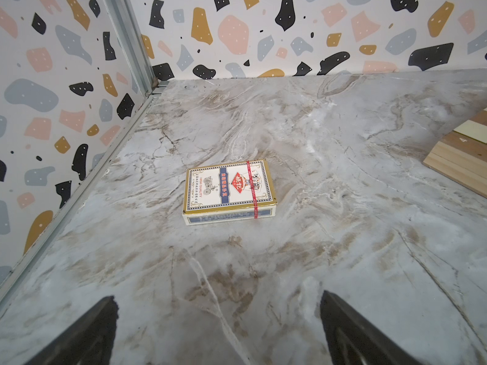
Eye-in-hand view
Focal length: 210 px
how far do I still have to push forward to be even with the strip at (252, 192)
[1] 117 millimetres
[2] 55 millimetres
1

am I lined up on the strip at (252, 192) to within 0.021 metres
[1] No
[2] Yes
1

